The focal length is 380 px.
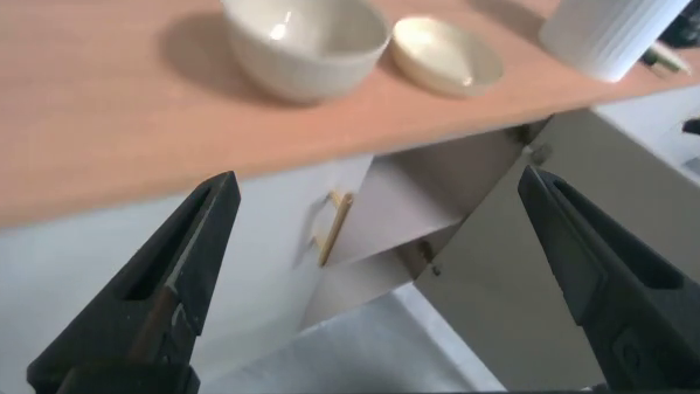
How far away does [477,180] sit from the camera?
76.9cm

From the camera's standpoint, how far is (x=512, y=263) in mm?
761

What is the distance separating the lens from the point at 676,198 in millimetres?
517

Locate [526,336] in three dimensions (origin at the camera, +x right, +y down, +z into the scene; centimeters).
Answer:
(37.7, 29.7, 80.1)

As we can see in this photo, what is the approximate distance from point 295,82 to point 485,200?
1.880ft

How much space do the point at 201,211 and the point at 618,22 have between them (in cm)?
65.6

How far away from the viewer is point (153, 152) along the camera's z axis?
0.835 ft

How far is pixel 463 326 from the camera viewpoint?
94.2cm

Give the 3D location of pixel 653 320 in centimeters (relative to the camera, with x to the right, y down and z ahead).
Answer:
(5.8, 2.4, 7.1)

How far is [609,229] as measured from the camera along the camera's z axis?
0.309 feet

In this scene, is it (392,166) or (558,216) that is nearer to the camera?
(558,216)

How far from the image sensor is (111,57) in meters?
0.31

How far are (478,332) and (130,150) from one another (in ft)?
2.88

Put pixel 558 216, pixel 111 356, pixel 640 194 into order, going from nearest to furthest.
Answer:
pixel 111 356
pixel 558 216
pixel 640 194

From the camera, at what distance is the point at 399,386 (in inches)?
38.36

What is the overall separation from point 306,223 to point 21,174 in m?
0.27

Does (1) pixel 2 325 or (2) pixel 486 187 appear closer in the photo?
(1) pixel 2 325

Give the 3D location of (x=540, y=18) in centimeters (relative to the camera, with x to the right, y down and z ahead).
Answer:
(37.9, -35.6, 74.8)

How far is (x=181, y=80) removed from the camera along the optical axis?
31.5cm

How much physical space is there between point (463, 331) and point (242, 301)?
0.65 meters

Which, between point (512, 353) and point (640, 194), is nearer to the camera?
point (640, 194)

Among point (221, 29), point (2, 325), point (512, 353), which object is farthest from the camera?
point (512, 353)

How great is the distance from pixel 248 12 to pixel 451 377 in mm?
1022
